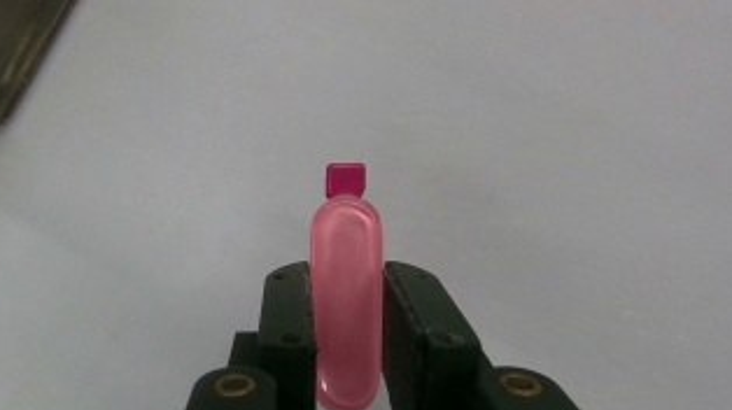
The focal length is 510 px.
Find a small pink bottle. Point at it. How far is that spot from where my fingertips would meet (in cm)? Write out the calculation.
Where the fingertips would meet: pixel (346, 308), depth ≈ 11.2 cm
Small pink bottle: pixel (346, 229), depth ≈ 9.3 cm
Forward = object depth - fingertip depth = 9.3 - 11.2 = -1.9 cm
Right of the fingertips ≈ -0.2 cm
Down from the fingertips ≈ -1.6 cm
Total distance = √(forward² + right² + down²) = √((-1.9)² + (-0.2)² + (-1.6)²) = 2.5 cm
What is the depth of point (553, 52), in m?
0.15
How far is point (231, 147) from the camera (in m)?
0.16
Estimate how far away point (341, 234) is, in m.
0.09
